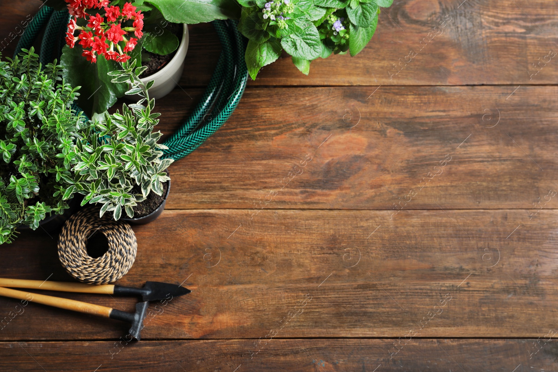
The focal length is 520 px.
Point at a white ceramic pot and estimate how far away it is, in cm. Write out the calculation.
Pixel: (169, 70)
Endpoints: (153, 97), (187, 25)
Apparent size = √((187 − 153)² + (97 − 25)²) = 80 px
True size ≈ 11.7 cm
Depth = focal length × true size ÷ apparent size = 520 × 11.7 ÷ 80 = 76.0 cm
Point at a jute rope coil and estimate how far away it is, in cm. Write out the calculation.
Pixel: (105, 262)
Endpoints: (60, 233), (133, 262)
Apparent size = √((133 − 60)² + (262 − 233)²) = 79 px
True size ≈ 11.4 cm
Depth = focal length × true size ÷ apparent size = 520 × 11.4 ÷ 79 = 75.0 cm
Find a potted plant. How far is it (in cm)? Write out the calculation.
Pixel: (124, 157)
Endpoints: (118, 218), (128, 61)
Apparent size = √((128 − 118)² + (218 − 61)²) = 157 px
True size ≈ 20.0 cm
Depth = focal length × true size ÷ apparent size = 520 × 20.0 ÷ 157 = 66.2 cm
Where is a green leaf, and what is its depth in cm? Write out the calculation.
Pixel: (91, 80)
Endpoints: (63, 47), (112, 105)
Apparent size = √((112 − 63)² + (105 − 47)²) = 76 px
True size ≈ 10.2 cm
Depth = focal length × true size ÷ apparent size = 520 × 10.2 ÷ 76 = 69.8 cm
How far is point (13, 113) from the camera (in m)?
0.62
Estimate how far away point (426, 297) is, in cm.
81.6
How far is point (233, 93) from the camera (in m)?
0.78
